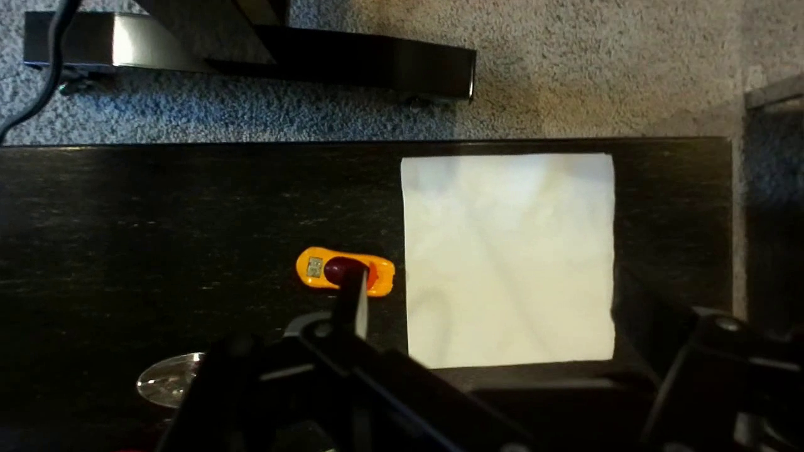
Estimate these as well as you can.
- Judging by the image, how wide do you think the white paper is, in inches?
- 6.5 inches
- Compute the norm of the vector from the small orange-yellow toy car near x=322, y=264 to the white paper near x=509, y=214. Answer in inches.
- 5.9 inches
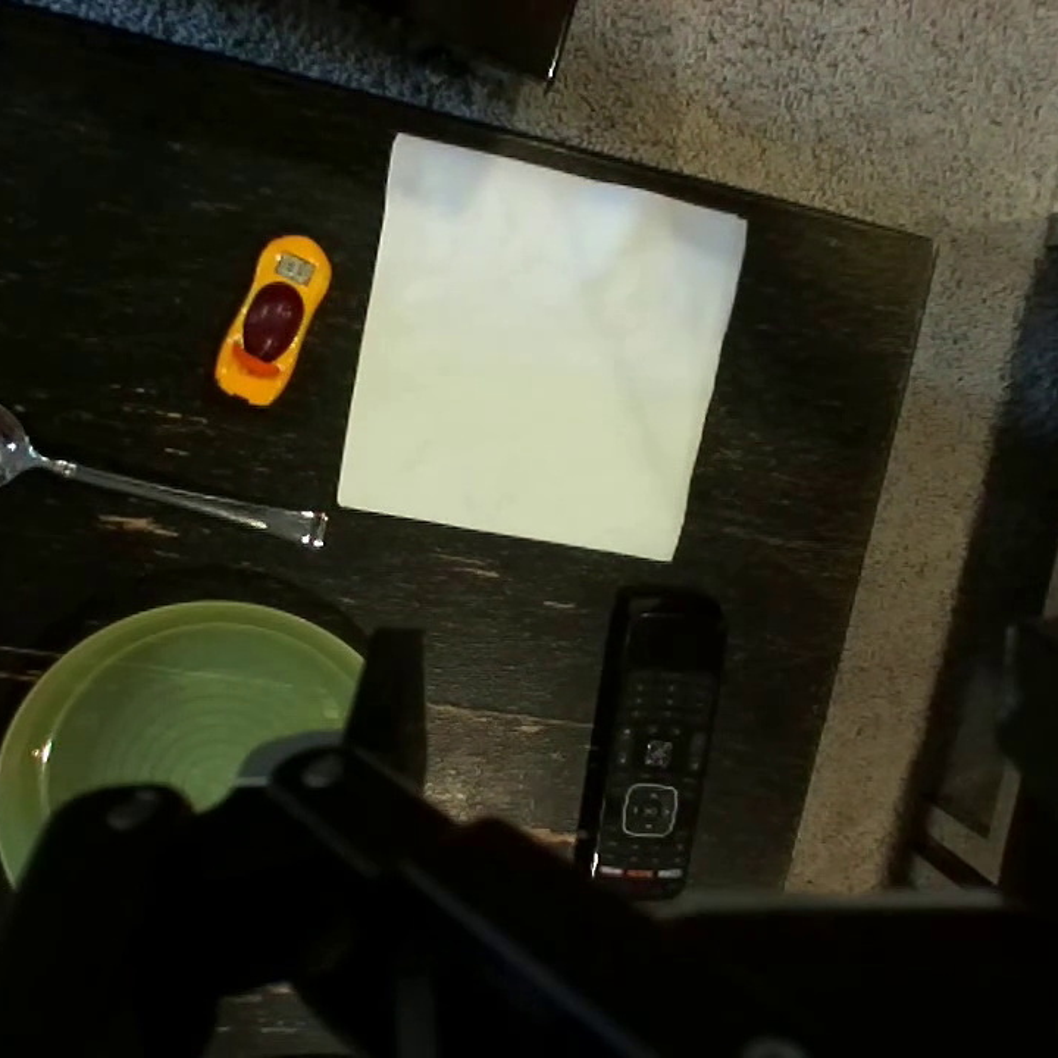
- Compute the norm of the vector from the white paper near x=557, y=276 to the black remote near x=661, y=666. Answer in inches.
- 7.5 inches
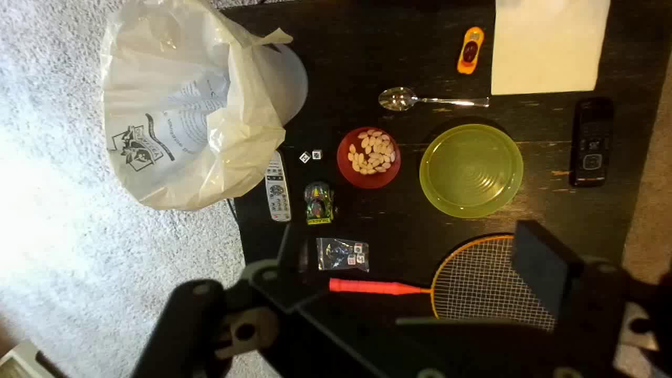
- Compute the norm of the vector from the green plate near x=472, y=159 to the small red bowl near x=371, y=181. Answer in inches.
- 7.9 inches
